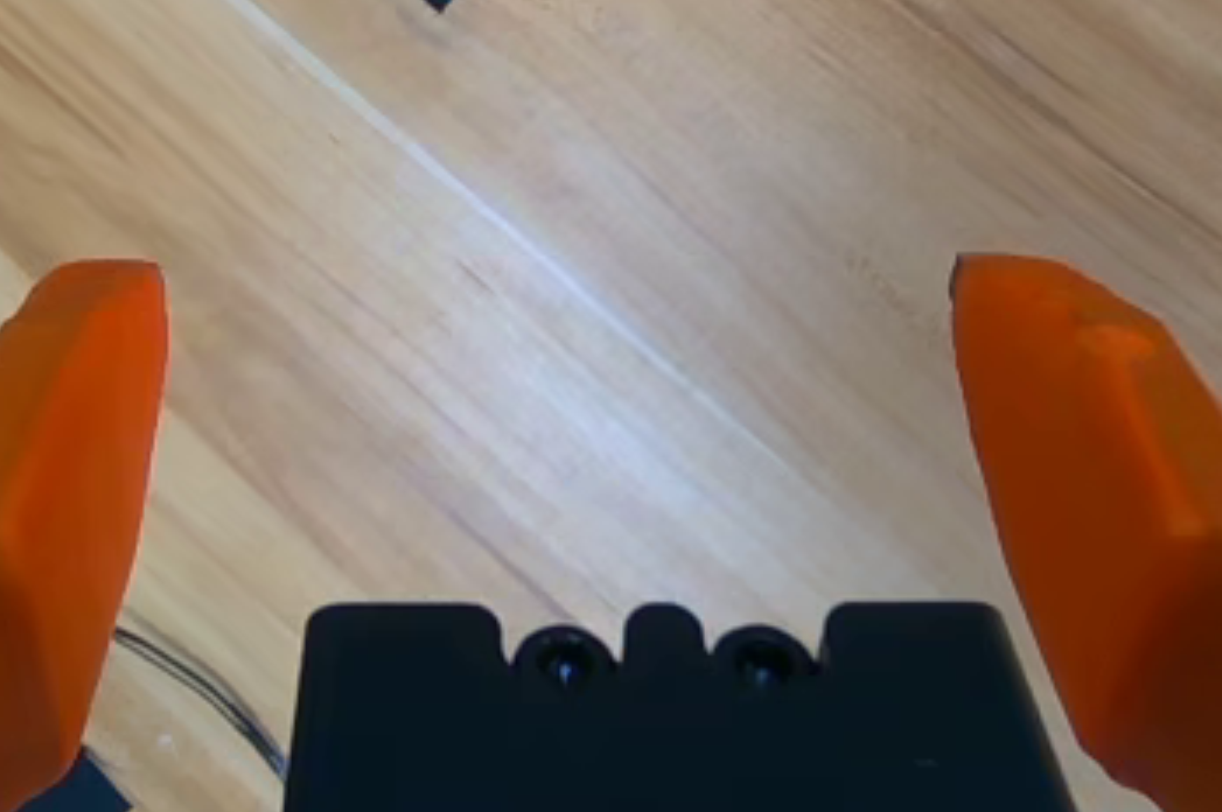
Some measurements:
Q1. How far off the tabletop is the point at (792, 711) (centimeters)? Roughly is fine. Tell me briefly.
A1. It's 24 cm up.

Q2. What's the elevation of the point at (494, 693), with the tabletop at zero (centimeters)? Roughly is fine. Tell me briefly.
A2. It's 24 cm up.

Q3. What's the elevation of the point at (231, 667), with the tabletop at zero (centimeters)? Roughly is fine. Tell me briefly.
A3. It's 0 cm up.

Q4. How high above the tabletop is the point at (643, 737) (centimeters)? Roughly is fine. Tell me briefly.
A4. Its height is 24 cm.

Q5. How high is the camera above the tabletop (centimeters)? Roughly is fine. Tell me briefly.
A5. The camera is at 32 cm.

